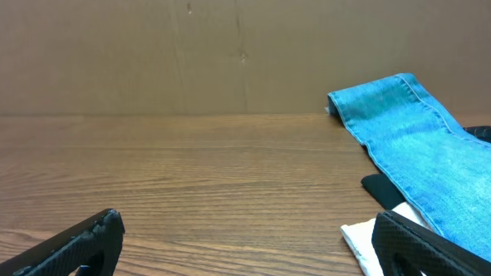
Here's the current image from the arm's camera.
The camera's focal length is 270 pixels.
Relative to the jaws, the side-to-side position of the fabric at (450, 171) is two hundred fifty-five millimetres right.
The off-center distance of the black cloth at (376, 183) from the gripper centerline is one hundred seventy-seven millimetres right.
Only counting the approach direction, the fabric at (450, 171) is forward of the fingertip plane by two hundred thirteen millimetres.
